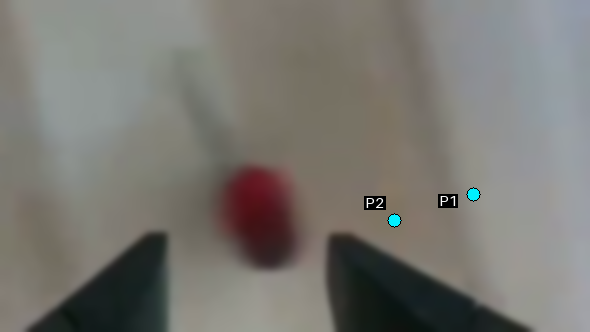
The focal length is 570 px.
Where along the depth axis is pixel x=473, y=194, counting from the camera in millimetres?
156
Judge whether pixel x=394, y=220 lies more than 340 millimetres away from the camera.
no
